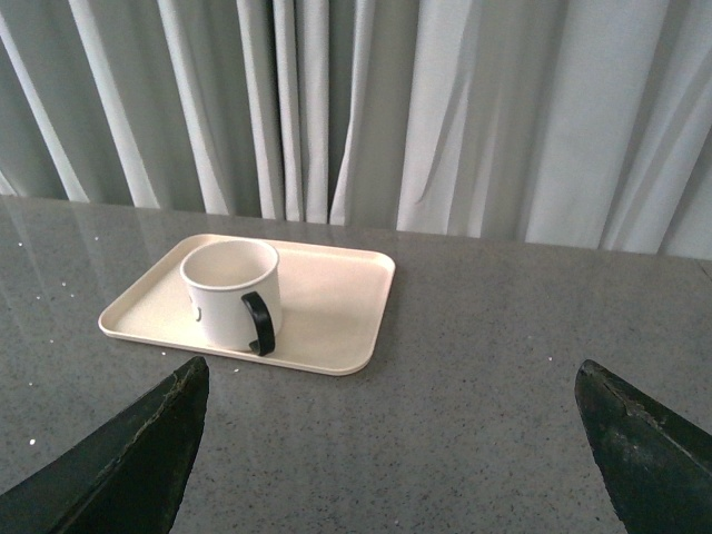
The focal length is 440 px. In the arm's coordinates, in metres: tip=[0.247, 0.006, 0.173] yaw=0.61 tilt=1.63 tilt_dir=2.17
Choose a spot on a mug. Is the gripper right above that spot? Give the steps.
Mug: at (230, 306)
Where the gripper would land: below the image
Offset right in the image ≈ -0.127 m
Offset up in the image ≈ 0.274 m
Image right, in the arm's axes = (cos(yaw), sin(yaw)) = (cos(0.61), sin(0.61)) = (0.820, 0.573)
Image up, in the arm's axes = (-sin(yaw), cos(yaw)) = (-0.573, 0.820)
Move = offset right * image right + offset up * image up = -0.127 * (0.820, 0.573) + 0.274 * (-0.573, 0.820) = (-0.261, 0.152) m
Goal = tip + move = (0.247, 0.006) + (-0.261, 0.152) = (-0.014, 0.158) m
Length of the move = sqrt((-0.261)^2 + 0.152^2) = 0.302 m
Lined up (within 0.02 m)? 0.302 >= 0.02, so no
